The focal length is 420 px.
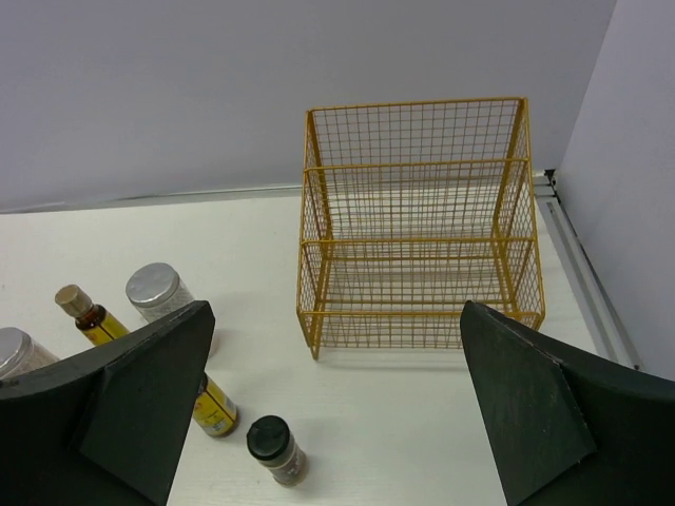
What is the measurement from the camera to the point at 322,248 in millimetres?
601

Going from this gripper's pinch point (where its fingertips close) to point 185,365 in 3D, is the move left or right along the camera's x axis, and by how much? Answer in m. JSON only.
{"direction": "left", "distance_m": 0.045}

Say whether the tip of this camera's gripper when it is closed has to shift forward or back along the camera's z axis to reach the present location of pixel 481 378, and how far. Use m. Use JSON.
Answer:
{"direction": "back", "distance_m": 0.023}

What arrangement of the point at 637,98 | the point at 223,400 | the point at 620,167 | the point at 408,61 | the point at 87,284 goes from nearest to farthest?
the point at 223,400, the point at 637,98, the point at 620,167, the point at 408,61, the point at 87,284

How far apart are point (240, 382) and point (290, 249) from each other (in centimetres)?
22.3

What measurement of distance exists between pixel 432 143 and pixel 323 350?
0.402m

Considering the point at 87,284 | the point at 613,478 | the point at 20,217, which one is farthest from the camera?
the point at 20,217

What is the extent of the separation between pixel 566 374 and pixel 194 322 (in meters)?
0.104

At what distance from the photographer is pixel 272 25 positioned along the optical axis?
1.895 ft

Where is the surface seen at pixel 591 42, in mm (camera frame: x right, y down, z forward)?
(360, -292, 574)

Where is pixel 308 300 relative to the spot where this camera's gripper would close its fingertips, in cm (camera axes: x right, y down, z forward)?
(-3.4, 4.6, 41.3)

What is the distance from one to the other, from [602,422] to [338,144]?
0.697 m

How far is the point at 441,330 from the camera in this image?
0.536 meters

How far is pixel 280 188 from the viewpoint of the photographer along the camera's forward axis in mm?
790

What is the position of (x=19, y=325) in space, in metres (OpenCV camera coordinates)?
(-0.481, 0.113, 0.628)

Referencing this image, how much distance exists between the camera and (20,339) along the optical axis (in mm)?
428

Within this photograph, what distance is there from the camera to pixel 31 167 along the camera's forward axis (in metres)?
0.795

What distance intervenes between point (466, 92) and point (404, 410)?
478 mm

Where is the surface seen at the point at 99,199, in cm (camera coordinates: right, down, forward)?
(-48.3, -10.6, 85.0)

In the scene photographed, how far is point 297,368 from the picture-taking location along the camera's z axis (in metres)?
0.526

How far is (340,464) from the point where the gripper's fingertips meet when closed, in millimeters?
363

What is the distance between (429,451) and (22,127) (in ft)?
2.734

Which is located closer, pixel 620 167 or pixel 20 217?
pixel 620 167

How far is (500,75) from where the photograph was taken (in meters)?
0.617

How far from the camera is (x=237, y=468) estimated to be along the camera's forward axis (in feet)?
1.498

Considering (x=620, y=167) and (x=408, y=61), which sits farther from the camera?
(x=408, y=61)
